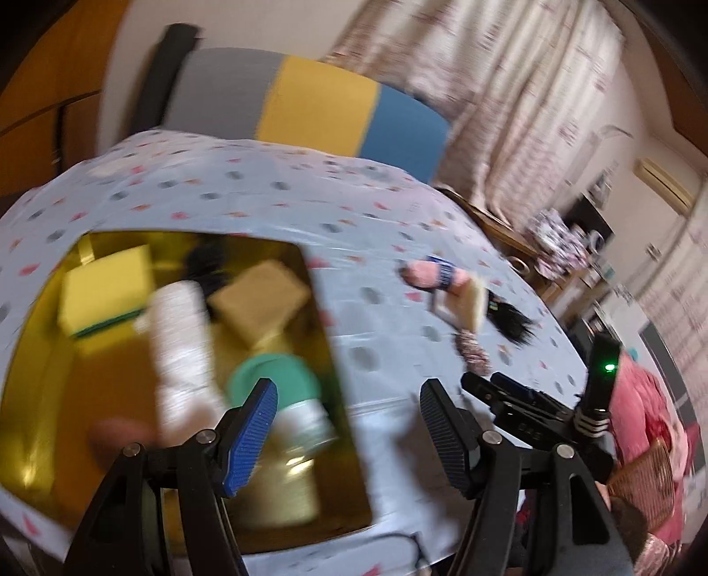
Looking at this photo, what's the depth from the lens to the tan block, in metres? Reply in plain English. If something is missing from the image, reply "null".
The camera sees the tan block at a depth of 0.228 meters.
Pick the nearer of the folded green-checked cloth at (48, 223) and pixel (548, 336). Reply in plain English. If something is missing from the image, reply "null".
null
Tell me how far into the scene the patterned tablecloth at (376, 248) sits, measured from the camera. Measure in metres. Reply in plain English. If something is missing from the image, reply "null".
From the viewpoint of this photo, the patterned tablecloth at (376, 248) is 0.482 meters away.
